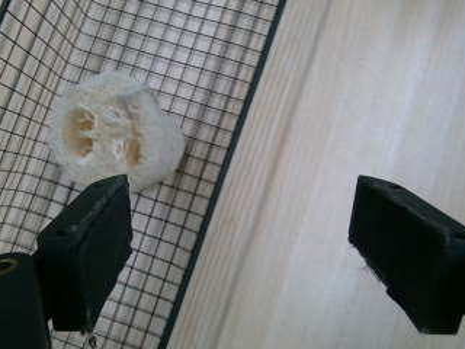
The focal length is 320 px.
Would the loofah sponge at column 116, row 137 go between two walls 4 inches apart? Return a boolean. True
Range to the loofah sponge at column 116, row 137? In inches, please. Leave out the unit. 6
